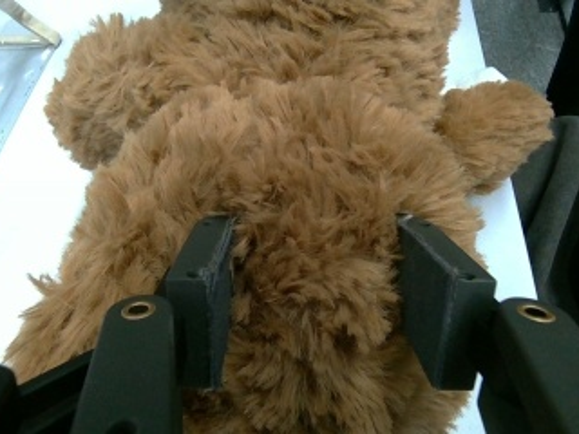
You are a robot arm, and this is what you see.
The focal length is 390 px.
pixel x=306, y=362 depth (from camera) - 0.087 m.
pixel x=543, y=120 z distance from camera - 0.167 m.
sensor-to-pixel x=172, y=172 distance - 0.095 m.
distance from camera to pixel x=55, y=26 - 0.300 m.
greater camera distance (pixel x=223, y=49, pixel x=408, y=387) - Pixel x=223, y=49.
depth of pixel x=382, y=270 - 0.091 m.
